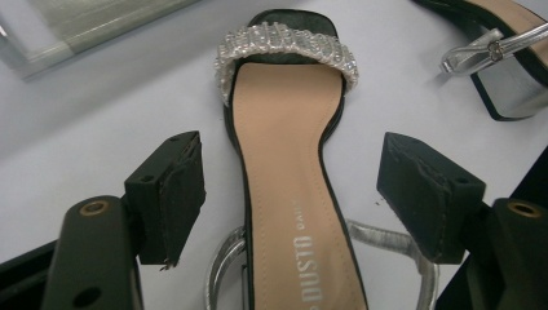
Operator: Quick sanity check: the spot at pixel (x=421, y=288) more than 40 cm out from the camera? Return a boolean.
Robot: False
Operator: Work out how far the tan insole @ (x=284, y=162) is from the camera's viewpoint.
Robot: 0.160 m
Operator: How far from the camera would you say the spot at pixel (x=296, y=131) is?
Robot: 0.177 m
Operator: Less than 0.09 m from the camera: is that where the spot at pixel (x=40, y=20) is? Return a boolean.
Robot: False
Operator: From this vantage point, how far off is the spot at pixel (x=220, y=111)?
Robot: 0.198 m
